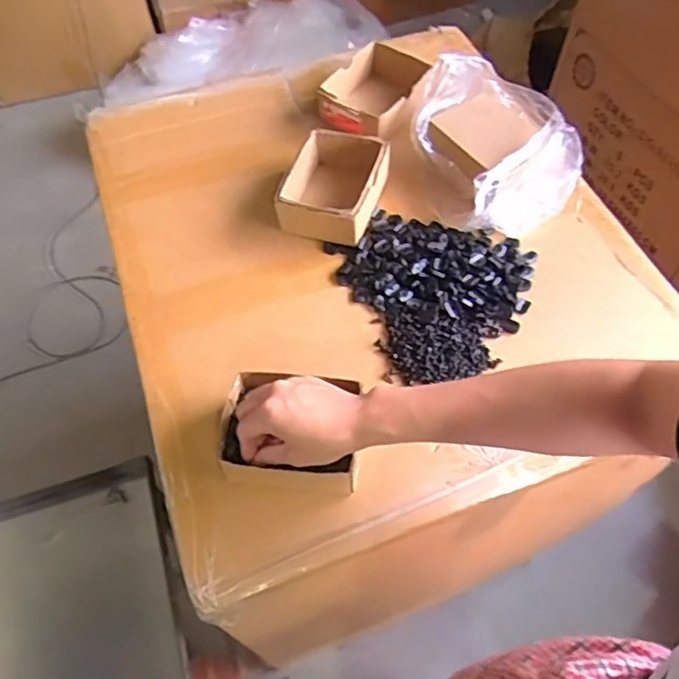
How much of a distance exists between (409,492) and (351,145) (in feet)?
1.45

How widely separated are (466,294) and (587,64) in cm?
123.8

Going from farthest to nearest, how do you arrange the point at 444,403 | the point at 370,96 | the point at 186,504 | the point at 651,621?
the point at 651,621 > the point at 370,96 > the point at 186,504 > the point at 444,403

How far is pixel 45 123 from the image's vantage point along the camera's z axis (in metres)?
2.04

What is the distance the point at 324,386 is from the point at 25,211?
5.928 ft

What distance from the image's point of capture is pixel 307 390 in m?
0.51

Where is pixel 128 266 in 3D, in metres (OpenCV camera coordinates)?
(-0.250, -0.086, 0.710)

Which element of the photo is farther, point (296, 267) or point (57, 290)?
point (57, 290)

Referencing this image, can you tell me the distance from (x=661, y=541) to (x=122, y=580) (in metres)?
1.31

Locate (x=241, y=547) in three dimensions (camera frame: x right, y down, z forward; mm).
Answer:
(-88, 188, 544)

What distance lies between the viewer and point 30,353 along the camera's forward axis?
5.441 feet

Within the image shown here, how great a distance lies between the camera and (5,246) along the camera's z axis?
1.88 meters

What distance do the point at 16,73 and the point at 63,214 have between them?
551mm

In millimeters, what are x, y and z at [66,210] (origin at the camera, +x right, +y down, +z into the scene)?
(-856, -405, 1889)

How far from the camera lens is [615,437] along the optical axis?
0.44 meters

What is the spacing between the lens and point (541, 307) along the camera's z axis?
0.69 metres

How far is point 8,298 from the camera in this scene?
5.763 ft

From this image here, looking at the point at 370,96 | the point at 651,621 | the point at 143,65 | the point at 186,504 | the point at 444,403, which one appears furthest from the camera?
the point at 143,65

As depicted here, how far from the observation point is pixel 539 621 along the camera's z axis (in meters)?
1.30

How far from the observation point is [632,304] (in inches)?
27.65

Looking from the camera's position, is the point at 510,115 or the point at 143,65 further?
the point at 143,65

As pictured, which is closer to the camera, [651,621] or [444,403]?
[444,403]

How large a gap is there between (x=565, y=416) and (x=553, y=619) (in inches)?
41.81
